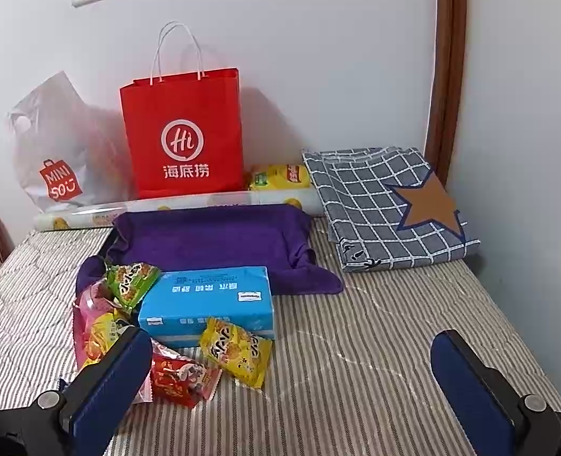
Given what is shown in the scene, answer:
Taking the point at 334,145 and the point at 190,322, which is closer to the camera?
the point at 190,322

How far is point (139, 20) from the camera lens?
0.550 meters

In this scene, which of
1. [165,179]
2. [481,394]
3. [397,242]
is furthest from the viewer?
[165,179]

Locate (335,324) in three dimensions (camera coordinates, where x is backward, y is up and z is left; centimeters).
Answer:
(-40.5, -12.3, -7.0)

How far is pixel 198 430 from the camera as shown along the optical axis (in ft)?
0.903

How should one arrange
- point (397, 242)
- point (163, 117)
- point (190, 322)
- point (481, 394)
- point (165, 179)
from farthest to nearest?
1. point (165, 179)
2. point (163, 117)
3. point (397, 242)
4. point (190, 322)
5. point (481, 394)

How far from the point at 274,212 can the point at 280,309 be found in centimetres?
22.4

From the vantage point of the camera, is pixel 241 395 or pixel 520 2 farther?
pixel 520 2

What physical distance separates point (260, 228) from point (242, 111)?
28.0 centimetres

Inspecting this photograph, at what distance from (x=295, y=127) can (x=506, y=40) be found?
49.8cm

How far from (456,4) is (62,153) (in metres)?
0.886

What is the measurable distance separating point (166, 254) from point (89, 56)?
0.491 metres

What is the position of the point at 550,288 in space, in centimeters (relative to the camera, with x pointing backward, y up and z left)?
(-40.7, -10.0, -45.3)

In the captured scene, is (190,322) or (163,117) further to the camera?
(163,117)

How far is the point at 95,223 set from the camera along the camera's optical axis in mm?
597

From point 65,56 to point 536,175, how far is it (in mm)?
990

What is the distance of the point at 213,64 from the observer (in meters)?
0.625

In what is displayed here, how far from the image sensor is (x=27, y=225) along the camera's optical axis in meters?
0.766

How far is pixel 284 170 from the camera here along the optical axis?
0.720 m

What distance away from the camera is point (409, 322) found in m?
0.399

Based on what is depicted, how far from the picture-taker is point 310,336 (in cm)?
38.7

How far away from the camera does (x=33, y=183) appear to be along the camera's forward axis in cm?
57.3

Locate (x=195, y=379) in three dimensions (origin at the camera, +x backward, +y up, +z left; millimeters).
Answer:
(-306, -156, 89)
